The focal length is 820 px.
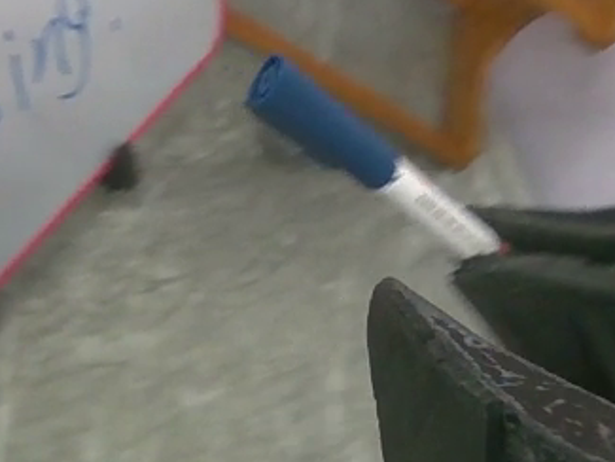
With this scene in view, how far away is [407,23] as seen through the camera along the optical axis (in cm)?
72.6

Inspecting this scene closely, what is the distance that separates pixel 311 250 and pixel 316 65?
0.142 meters

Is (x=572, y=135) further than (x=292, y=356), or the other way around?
(x=572, y=135)

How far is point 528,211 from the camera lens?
229 mm

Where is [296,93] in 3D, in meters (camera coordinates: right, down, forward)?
(-0.003, -0.028, 0.167)

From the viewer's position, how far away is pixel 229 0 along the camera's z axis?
60.8 cm

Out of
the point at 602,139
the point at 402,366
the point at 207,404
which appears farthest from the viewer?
the point at 602,139

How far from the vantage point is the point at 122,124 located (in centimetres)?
46.7

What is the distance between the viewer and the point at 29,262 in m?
0.447

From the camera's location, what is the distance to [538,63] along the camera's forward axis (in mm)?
763

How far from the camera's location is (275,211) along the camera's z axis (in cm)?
56.6

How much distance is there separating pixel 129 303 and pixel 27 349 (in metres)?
0.069

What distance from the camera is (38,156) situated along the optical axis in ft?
1.312

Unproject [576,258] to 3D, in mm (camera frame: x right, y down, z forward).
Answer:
(70, 7, 227)

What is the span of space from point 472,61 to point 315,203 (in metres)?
0.218

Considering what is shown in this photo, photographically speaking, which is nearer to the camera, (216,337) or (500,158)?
(216,337)

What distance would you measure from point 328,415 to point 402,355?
1.392 ft

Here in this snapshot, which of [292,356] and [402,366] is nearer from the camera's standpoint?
[402,366]

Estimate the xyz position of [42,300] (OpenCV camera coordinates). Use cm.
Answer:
(-14.8, 3.9, 44.4)

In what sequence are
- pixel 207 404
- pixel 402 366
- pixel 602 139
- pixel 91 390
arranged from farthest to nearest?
pixel 602 139, pixel 207 404, pixel 91 390, pixel 402 366

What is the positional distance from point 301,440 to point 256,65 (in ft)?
0.879

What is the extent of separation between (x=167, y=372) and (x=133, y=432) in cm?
4.2

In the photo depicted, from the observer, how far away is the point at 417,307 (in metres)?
0.132
